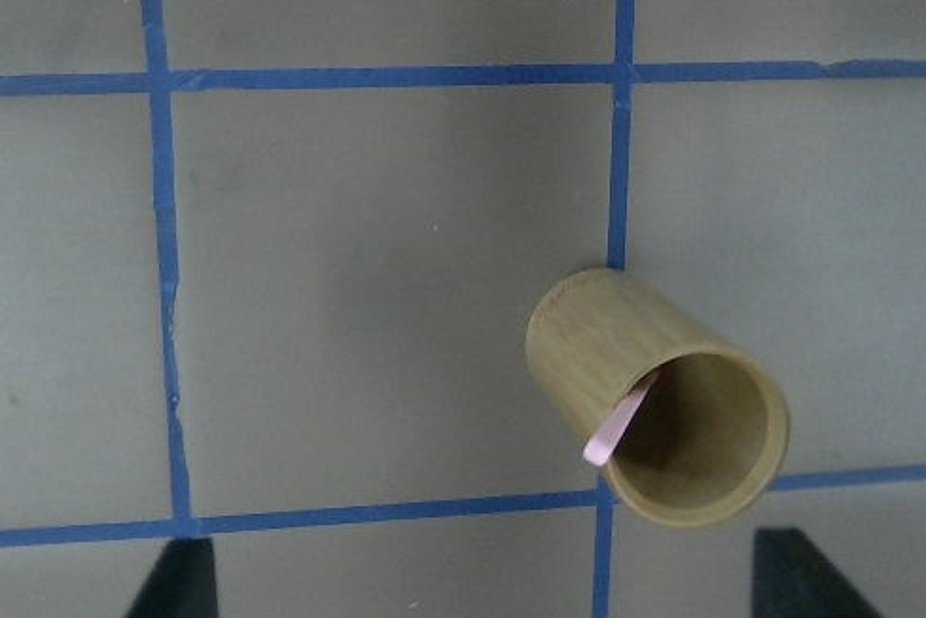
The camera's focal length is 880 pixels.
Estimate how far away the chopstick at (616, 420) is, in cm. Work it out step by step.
Real size ≈ 4.3 cm
Edges: (591, 461), (646, 375)
Apparent size = √((646 − 591)² + (461 − 375)²) = 102 px
Depth = focal length × real size ÷ apparent size = 880 × 4.3 ÷ 102 = 37.1 cm
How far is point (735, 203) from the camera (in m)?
0.479
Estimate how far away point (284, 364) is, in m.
0.467
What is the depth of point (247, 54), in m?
0.433
